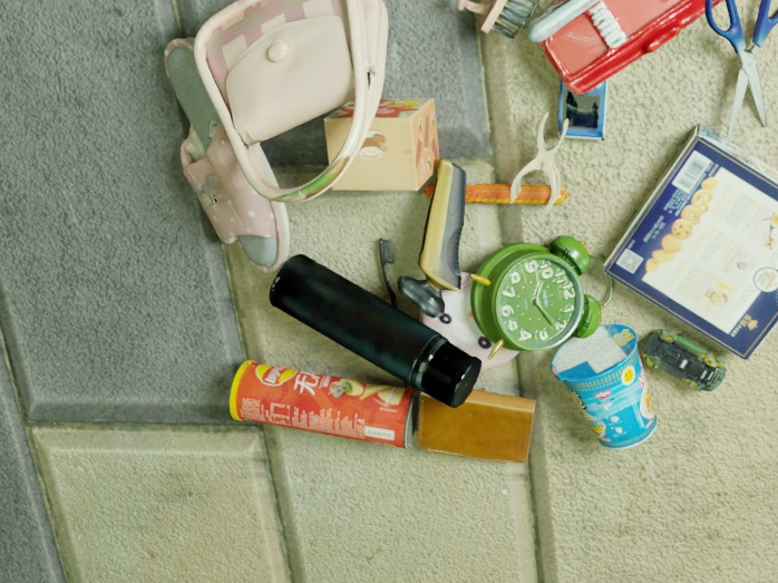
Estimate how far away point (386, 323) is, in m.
1.090
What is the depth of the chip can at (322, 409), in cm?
119.3
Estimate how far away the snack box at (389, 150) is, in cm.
106.2
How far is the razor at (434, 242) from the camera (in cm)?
107.5
